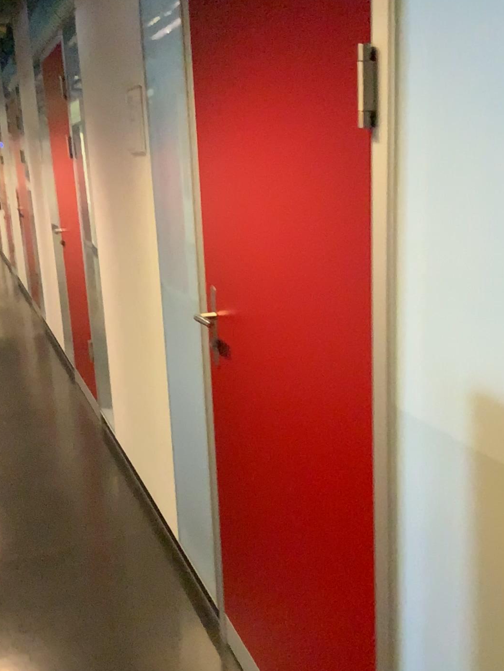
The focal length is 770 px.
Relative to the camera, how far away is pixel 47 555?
293cm

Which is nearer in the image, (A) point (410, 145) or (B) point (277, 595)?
(A) point (410, 145)

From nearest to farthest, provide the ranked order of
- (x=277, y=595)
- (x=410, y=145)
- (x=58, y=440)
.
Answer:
1. (x=410, y=145)
2. (x=277, y=595)
3. (x=58, y=440)

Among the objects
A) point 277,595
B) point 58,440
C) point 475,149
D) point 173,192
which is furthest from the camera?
point 58,440

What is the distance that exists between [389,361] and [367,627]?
0.52m

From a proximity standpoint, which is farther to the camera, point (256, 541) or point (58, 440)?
point (58, 440)

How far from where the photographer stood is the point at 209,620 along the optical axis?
2.43m

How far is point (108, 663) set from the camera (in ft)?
7.52

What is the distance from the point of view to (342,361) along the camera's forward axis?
1374mm

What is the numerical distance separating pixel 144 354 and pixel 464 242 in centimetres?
230

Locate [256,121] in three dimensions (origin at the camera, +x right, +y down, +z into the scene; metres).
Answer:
(0.01, -0.46, 1.63)

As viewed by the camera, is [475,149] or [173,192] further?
[173,192]

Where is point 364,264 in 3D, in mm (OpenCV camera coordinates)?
(181, -115, 1239)

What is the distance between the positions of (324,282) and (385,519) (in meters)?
0.44

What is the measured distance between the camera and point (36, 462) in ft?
12.7

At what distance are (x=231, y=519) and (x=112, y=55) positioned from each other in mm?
1923

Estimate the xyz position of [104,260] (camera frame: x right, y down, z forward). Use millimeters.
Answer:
(-667, -338, 3474)

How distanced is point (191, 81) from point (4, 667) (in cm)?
179

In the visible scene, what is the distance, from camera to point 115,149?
124 inches

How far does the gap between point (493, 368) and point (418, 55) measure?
0.45 metres

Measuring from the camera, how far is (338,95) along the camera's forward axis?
1.25 meters

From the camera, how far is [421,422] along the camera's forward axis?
3.81 feet

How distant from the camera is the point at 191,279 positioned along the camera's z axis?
236cm
